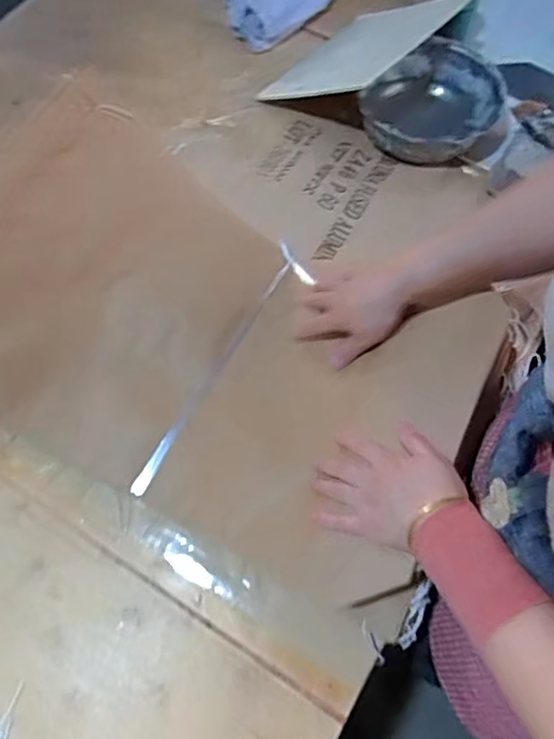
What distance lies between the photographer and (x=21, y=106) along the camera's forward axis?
3.210 ft

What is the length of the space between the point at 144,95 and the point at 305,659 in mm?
841

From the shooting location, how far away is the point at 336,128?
907 mm

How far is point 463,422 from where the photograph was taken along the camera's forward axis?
0.525 meters

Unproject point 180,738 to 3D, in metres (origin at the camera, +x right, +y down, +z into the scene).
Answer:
(-0.095, 0.364, 0.574)

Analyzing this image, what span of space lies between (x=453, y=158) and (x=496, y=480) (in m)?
0.571

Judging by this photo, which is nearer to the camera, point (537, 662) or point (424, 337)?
point (537, 662)

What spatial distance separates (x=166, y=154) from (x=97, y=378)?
1.205 ft

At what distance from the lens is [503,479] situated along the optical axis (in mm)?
473

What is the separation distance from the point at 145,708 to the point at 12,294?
44.5 centimetres

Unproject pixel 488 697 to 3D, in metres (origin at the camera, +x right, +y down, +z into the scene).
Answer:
(0.215, 0.332, 0.589)

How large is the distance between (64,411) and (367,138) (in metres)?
0.590

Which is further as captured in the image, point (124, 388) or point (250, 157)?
point (250, 157)

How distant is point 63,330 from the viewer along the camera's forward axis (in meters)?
0.646

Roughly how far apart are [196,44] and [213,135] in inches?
10.02

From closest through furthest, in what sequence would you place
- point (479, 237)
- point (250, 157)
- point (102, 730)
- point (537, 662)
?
point (537, 662) < point (479, 237) < point (102, 730) < point (250, 157)

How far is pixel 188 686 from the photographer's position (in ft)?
1.949

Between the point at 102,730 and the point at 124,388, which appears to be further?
the point at 124,388

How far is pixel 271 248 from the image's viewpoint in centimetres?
77.5

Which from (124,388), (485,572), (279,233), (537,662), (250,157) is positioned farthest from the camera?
(250,157)

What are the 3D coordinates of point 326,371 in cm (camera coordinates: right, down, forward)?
(5.3, 0.2, 62.5)

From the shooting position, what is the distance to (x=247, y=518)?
575 millimetres

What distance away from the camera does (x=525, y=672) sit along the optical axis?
0.361 metres
